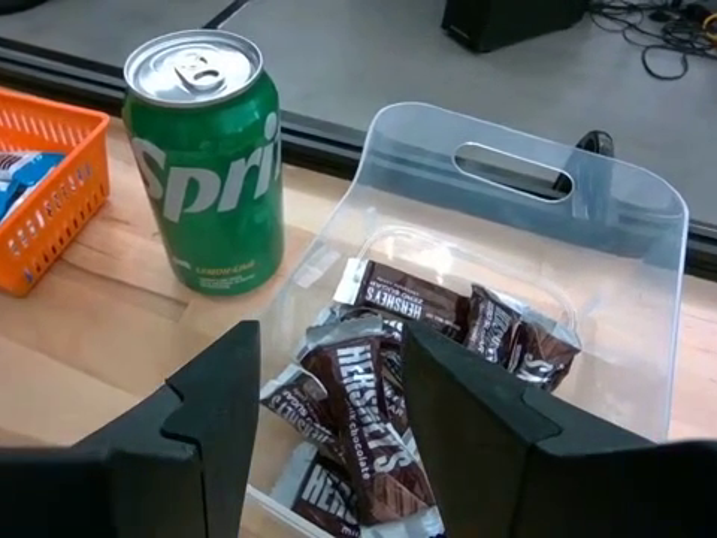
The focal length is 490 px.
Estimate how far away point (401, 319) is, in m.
0.244
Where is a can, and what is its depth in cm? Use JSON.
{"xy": [200, 109], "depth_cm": 17.8}
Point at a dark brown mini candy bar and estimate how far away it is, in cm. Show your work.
Position in the image: (377, 286)
Endpoints: (342, 277), (467, 318)
Size in pixels = sqrt((467 - 342)^2 + (318 - 277)^2) = 132 px
Physical size: about 6.7 cm
Depth = focal length * physical size / size in pixels = 490 * 6.7 / 132 = 24.9 cm
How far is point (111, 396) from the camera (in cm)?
23.5
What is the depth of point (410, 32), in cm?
207.0
